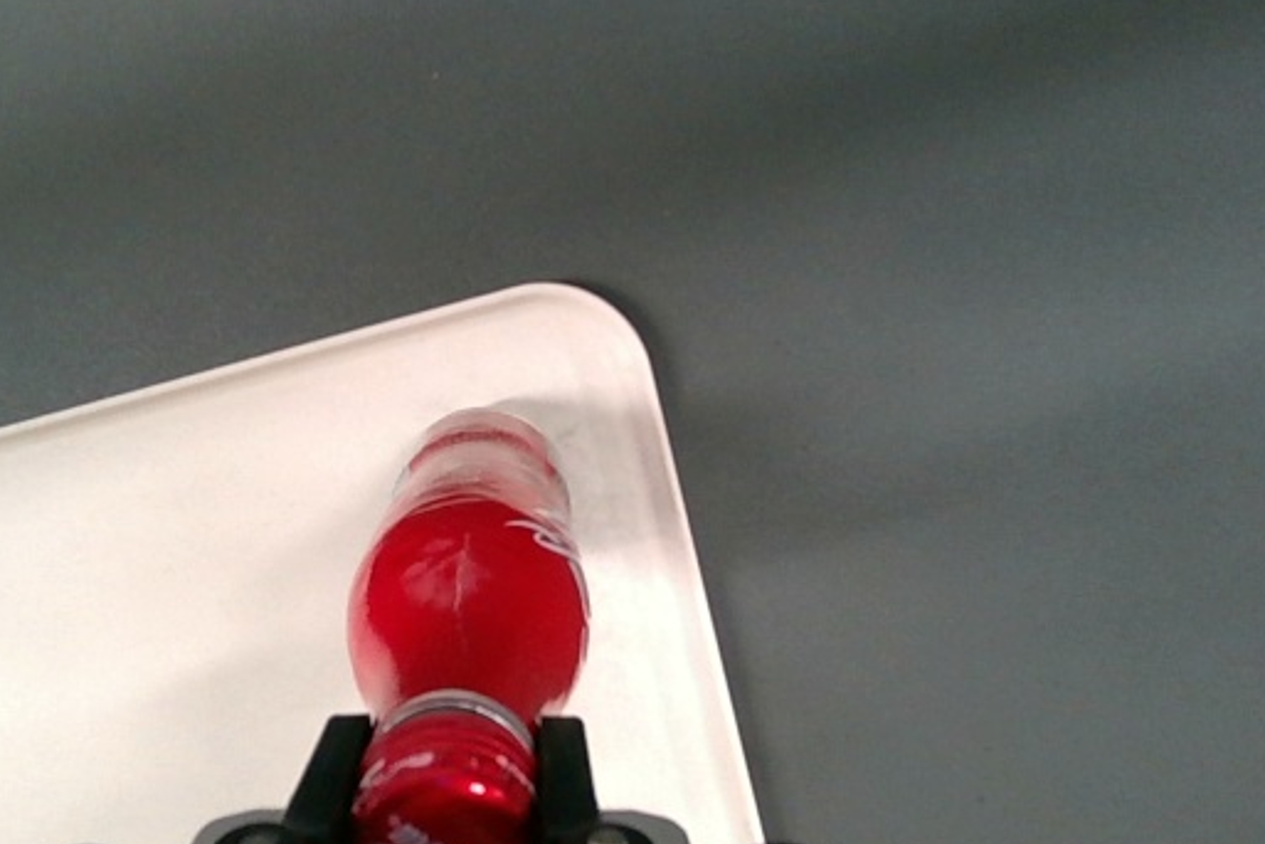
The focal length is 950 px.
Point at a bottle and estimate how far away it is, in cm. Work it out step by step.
Location: (464, 581)
Edge pixels: (356, 676), (575, 676)
Size in pixels = 575 - 356 = 219 px
Real size ≈ 4.0 cm
Depth = focal length · real size / size in pixels = 950 · 4.0 / 219 = 17.4 cm
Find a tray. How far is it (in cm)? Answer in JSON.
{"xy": [72, 640], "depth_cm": 32.4}
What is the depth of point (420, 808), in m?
0.117
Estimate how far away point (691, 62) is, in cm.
27.8
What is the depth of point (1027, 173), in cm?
27.7
